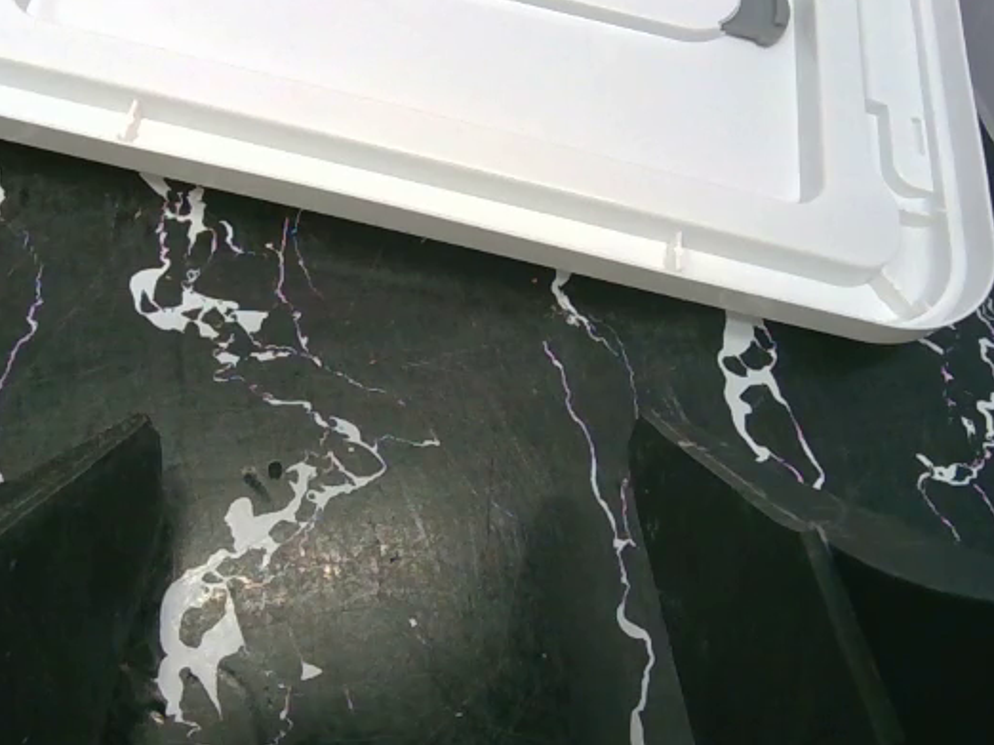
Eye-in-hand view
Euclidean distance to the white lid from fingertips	5 inches.
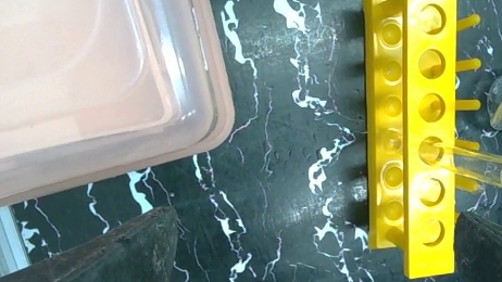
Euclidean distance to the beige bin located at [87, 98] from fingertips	11 inches.
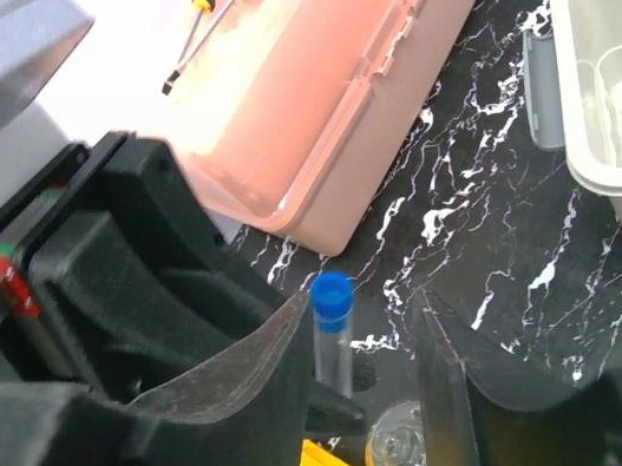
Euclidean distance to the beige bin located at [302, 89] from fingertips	13 inches.
